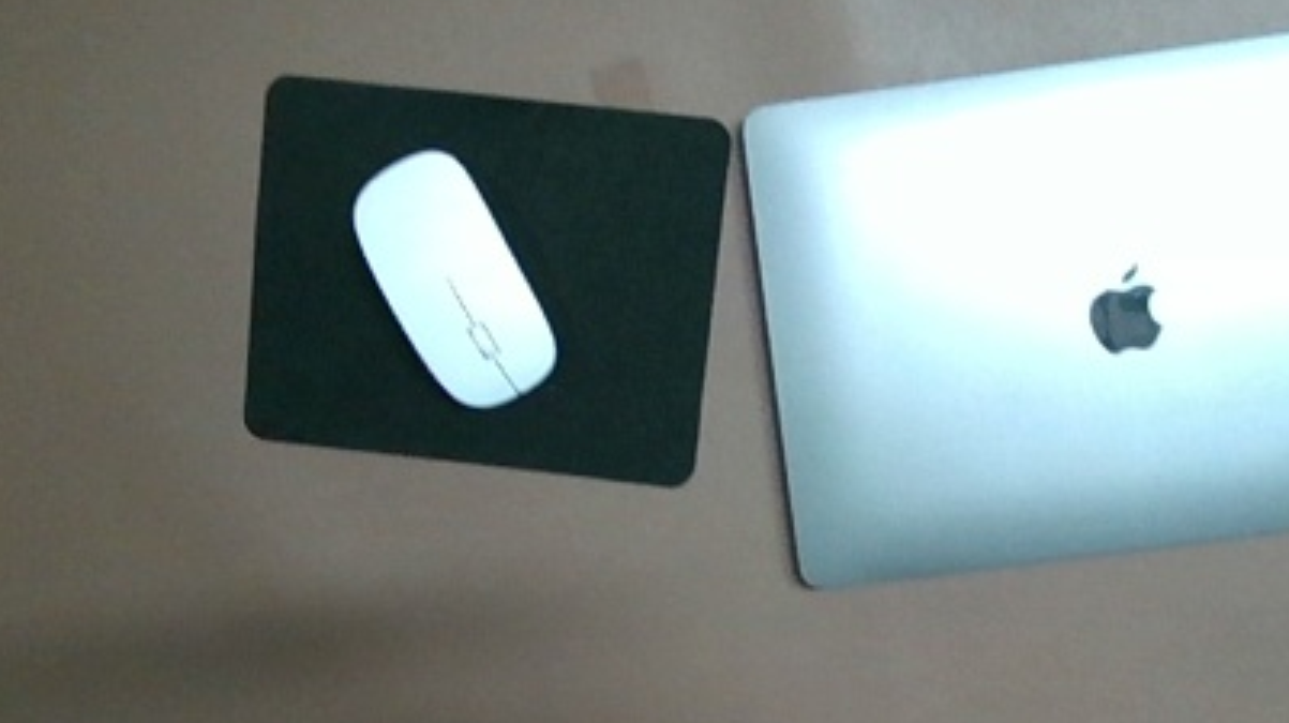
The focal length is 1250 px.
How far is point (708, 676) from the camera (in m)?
0.569
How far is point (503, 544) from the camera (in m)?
0.565
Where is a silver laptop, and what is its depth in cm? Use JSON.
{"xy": [1142, 300], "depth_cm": 53.5}
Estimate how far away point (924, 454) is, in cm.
54.7
